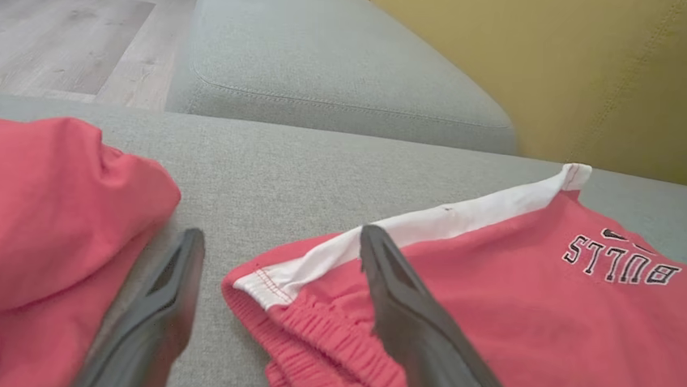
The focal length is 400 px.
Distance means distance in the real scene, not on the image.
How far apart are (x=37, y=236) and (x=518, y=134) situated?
0.764m

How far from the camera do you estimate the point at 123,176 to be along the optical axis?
0.513 ft

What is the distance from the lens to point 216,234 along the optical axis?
0.221 metres

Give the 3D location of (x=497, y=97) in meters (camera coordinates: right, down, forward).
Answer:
(0.291, -0.184, 0.818)

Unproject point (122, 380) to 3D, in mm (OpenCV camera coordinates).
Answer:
(-35, 30, 58)

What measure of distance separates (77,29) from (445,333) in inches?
73.39

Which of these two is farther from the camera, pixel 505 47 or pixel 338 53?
pixel 505 47

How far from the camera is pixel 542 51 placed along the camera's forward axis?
28.73 inches

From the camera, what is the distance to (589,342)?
19.8cm

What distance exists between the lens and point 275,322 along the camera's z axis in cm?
16.0

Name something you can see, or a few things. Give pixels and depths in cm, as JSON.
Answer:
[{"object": "yellow backrest", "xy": [571, 17], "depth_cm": 68.3}]

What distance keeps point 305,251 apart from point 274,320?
4.1 centimetres

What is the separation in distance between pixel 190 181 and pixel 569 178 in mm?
284

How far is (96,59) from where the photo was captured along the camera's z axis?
1.259 metres

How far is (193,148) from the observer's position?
29.7 cm

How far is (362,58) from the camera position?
26.20 inches

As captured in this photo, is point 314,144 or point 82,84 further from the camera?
point 82,84

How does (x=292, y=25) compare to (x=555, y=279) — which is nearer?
(x=555, y=279)
